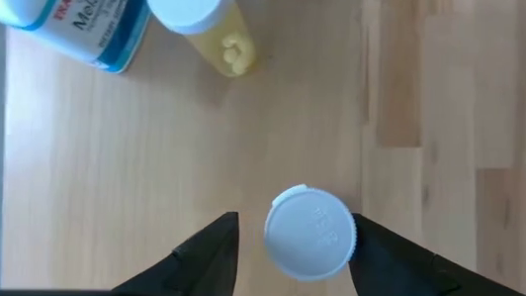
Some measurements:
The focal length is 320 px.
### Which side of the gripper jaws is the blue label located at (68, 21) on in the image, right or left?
left

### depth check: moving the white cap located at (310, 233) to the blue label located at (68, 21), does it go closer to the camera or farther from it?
farther

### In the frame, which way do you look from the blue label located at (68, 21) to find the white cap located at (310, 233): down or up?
down

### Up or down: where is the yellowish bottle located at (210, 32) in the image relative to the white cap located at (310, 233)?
up

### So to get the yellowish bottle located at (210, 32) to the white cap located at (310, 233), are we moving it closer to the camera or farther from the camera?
closer

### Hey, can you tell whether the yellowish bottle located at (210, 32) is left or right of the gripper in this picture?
left

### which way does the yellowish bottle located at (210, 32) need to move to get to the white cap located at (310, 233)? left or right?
right

